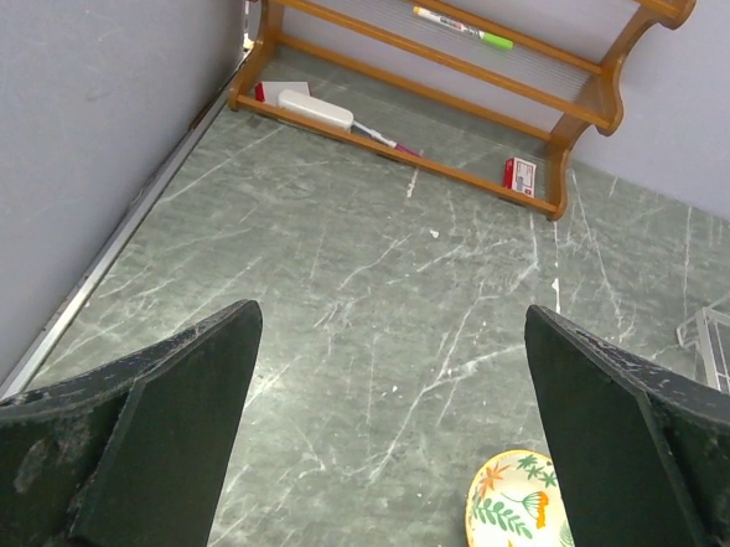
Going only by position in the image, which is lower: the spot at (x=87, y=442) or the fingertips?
The spot at (x=87, y=442)
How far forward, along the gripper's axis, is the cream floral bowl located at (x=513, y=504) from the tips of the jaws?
0.032 metres
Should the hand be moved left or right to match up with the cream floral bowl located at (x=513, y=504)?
Right
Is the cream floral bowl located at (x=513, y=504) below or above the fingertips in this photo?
Below
